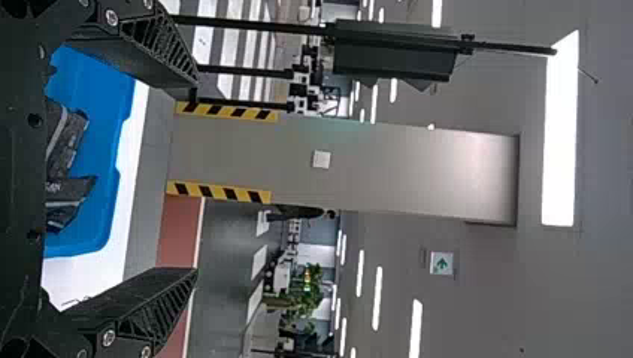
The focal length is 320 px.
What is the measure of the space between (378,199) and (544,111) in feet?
4.32

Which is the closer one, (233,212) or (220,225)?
(220,225)

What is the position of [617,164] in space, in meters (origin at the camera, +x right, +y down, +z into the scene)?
(1.557, -0.067, 1.660)

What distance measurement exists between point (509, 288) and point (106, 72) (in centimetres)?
283.5

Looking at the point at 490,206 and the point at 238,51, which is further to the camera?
the point at 238,51

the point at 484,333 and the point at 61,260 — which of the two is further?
the point at 484,333

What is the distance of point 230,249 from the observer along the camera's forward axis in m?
4.83

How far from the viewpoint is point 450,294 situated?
11.271ft

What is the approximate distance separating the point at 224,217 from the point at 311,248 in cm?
834.1

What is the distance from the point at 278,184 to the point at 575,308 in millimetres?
1999

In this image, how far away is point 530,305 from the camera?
219.2 centimetres

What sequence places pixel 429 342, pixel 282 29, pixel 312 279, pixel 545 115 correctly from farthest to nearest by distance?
pixel 312 279
pixel 429 342
pixel 545 115
pixel 282 29

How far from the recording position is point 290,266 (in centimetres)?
956.6

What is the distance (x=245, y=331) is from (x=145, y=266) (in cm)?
497.8

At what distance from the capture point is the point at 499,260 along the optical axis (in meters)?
2.61

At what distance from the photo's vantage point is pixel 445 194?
8.033 ft

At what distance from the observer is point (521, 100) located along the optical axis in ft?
8.30

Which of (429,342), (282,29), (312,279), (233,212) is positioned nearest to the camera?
(282,29)

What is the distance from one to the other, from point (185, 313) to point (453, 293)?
107.97 inches

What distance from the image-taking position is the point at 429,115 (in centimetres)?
466.2

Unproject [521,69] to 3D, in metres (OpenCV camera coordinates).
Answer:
(1.648, -0.875, 2.576)

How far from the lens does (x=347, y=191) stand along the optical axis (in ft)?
8.03

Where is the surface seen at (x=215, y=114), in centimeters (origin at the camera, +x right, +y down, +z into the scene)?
(-78.5, -49.6, 250.5)
